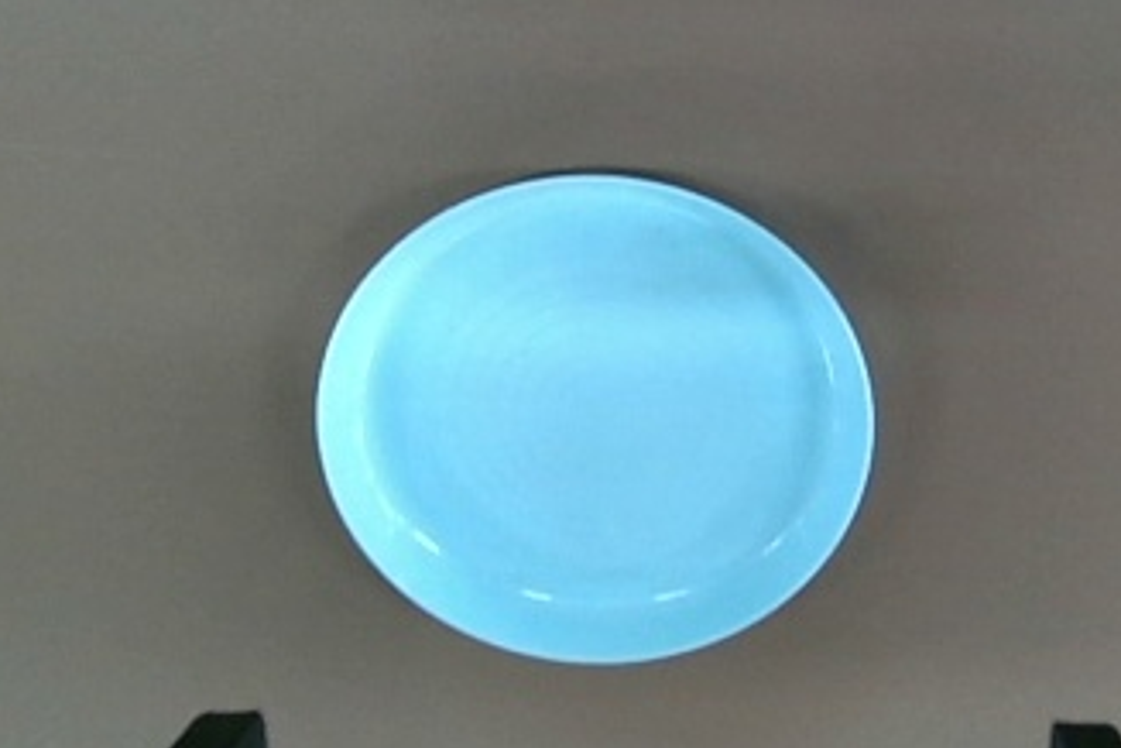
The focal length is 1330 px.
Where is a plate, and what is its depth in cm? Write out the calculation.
Pixel: (594, 396)
Opposite edges: (317, 418), (872, 418)
Span in the image = 872 - 317 = 555 px
True span ≈ 18.8 cm
Depth = focal length * true span / span in the image = 1330 * 18.8 / 555 = 45.1 cm
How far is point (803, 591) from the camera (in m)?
0.501
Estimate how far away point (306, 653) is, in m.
0.501
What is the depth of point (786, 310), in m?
0.451
